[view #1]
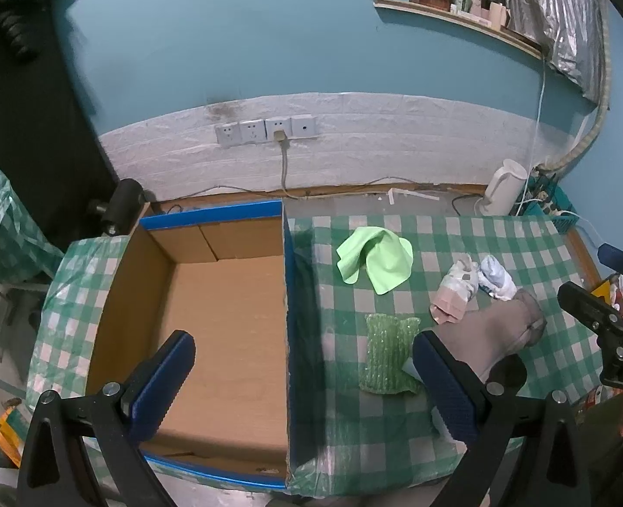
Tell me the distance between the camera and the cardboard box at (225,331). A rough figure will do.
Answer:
34 centimeters
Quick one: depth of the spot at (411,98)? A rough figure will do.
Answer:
71 centimeters
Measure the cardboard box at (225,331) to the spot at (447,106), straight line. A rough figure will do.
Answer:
93 centimeters
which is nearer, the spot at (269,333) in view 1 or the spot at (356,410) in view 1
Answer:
The spot at (356,410) in view 1
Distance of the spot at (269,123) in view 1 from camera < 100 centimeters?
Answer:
Yes
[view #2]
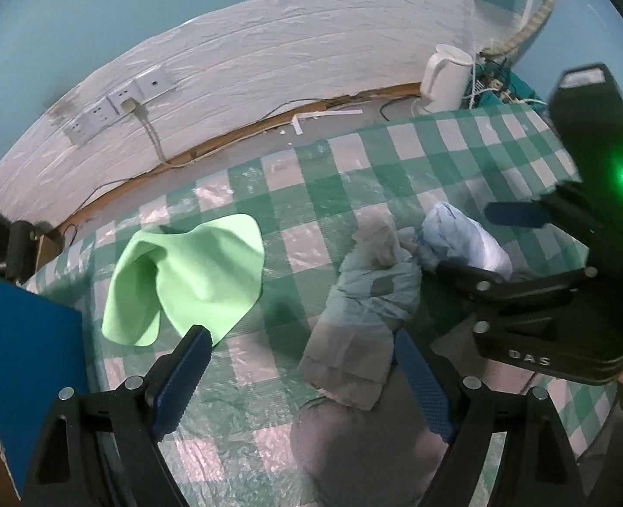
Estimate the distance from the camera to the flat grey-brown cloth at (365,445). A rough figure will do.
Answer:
13 centimeters
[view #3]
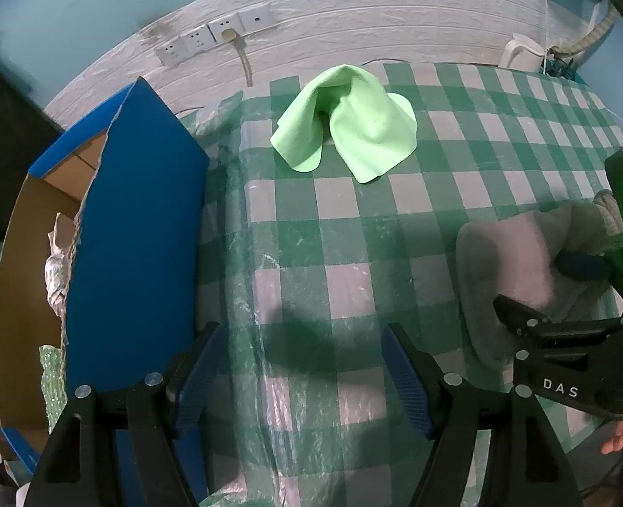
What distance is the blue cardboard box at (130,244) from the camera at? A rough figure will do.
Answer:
12 centimeters
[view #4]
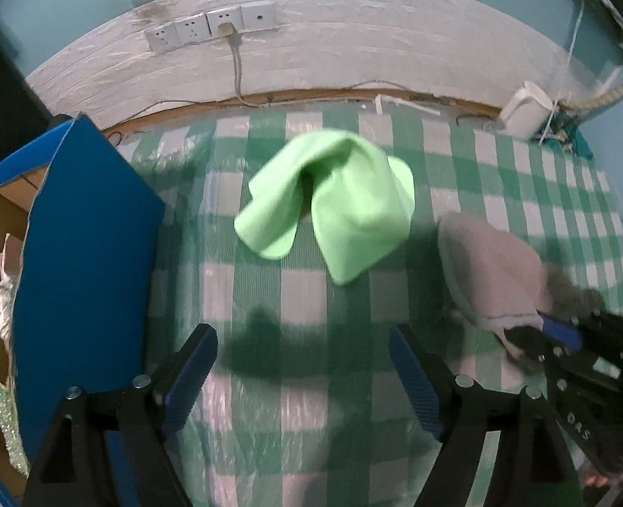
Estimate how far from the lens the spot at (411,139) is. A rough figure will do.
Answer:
20 centimeters
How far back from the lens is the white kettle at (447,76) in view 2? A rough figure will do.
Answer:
55 centimeters
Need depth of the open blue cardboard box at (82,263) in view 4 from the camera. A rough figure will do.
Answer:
10 centimeters
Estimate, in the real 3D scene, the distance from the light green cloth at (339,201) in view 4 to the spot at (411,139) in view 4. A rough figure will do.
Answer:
10 centimeters
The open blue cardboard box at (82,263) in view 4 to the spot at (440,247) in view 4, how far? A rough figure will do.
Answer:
23 centimeters
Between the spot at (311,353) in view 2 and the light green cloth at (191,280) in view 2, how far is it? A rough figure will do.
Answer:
9 centimeters
